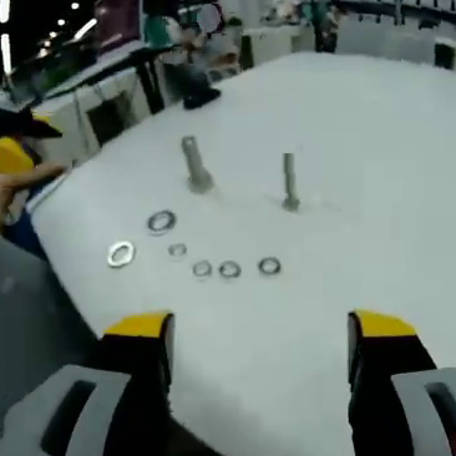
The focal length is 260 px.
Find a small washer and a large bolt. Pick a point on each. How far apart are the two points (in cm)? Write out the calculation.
Small washer: pixel (270, 264), depth ≈ 20.9 cm
Large bolt: pixel (201, 181), depth ≈ 29.9 cm
Offset in the image plane ≈ 10.4 cm
Depth offset = 29.9 - 20.9 = 9.0 cm
Total distance = √(offset in the image plane² + depth offset²) = √(10.4² + 9.0²) = 13.8 cm
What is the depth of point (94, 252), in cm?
24.1
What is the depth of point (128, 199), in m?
0.296
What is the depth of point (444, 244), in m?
0.192
